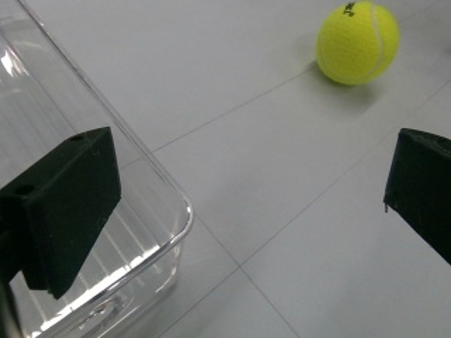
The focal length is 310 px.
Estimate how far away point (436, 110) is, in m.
0.291
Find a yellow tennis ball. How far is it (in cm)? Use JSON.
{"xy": [357, 42], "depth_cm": 23.4}
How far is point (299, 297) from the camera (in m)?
0.166
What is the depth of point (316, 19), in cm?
34.2
